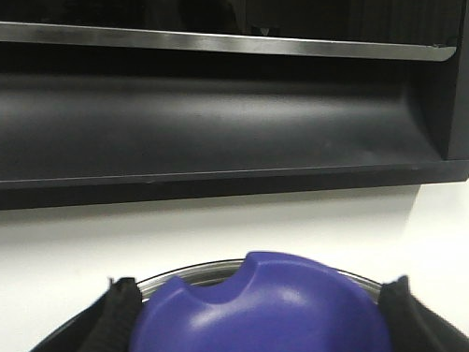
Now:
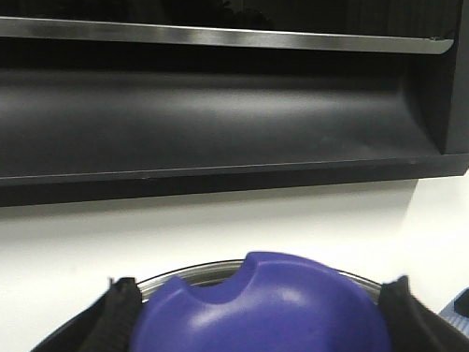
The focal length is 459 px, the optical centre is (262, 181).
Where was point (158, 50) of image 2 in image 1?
[164, 55]
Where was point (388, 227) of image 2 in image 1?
[390, 232]
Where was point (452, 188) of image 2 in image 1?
[454, 194]
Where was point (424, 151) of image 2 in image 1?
[427, 157]
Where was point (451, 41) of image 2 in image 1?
[454, 48]
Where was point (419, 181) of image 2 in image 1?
[421, 186]
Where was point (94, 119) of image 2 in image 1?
[100, 123]
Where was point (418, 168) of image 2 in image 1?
[420, 173]
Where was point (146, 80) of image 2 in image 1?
[151, 85]
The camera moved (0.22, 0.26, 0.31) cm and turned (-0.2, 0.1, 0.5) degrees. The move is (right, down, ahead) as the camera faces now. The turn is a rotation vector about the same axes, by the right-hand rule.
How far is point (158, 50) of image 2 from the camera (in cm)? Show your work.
Match in image 1: (164, 55)
Lens distortion: small
Corrected for the turn = (164, 55) rotated by (0.2, -0.1, -0.5) degrees = (162, 54)
Disparity in x = 162 - 158 = 4 px, too small to triangulate
Depth by eye: about 39.5 cm
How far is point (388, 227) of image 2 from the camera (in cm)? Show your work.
Match in image 1: (390, 232)
Lens distortion: small
Corrected for the turn = (390, 232) rotated by (0.2, -0.1, -0.5) degrees = (390, 229)
Disparity in x = 390 - 388 = 2 px, too small to triangulate
Depth by eye: about 53.0 cm
